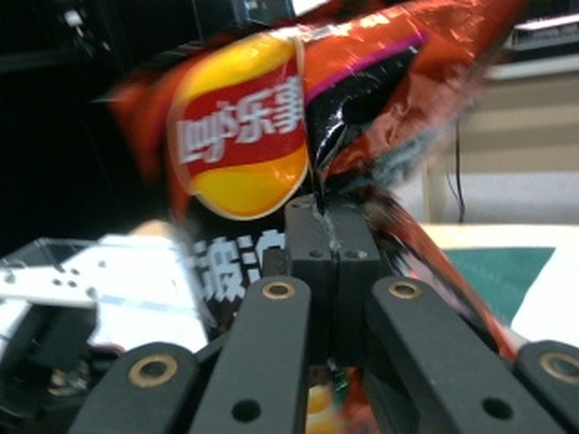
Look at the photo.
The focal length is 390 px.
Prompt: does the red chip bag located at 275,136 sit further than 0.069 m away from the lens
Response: yep

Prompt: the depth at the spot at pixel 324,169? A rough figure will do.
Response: around 0.11 m

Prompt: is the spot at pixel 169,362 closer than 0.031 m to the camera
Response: nope

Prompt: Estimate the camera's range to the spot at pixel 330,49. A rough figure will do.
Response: around 0.10 m

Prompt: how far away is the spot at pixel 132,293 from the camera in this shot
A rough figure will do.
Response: around 0.51 m

